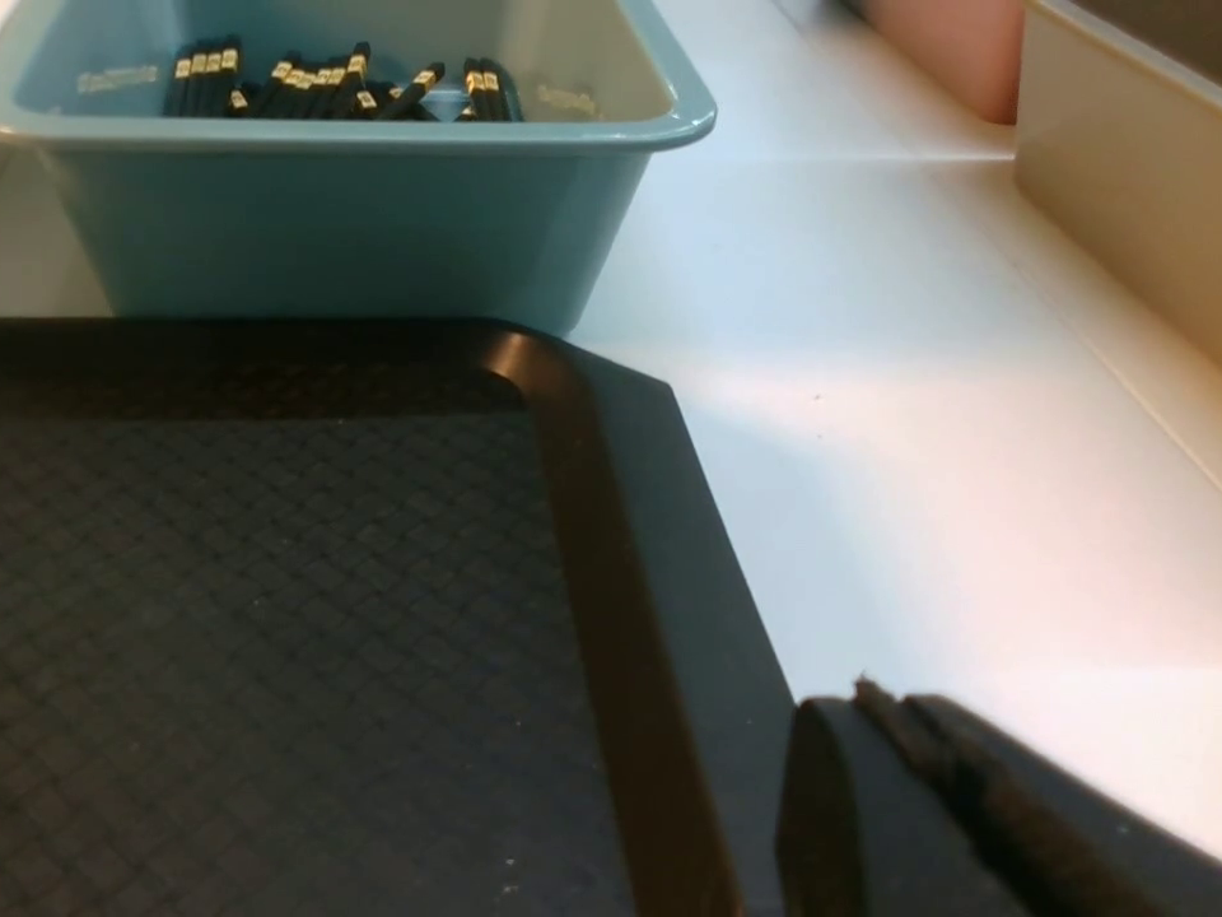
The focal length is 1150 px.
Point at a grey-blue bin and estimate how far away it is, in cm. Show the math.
Location: (245, 218)
Edges: (46, 166), (644, 166)
Span in pixels = 644 - 46 = 598 px
Actual span ≈ 17.9 cm
Distance = focal length * actual span / span in pixels = 1150 * 17.9 / 598 = 34.4 cm
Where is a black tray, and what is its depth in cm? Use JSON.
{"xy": [143, 619], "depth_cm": 30.1}
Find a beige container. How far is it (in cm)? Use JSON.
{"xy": [1133, 103], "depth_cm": 41.9}
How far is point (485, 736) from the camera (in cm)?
27.2
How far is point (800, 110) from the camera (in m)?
0.58
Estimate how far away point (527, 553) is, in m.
0.32
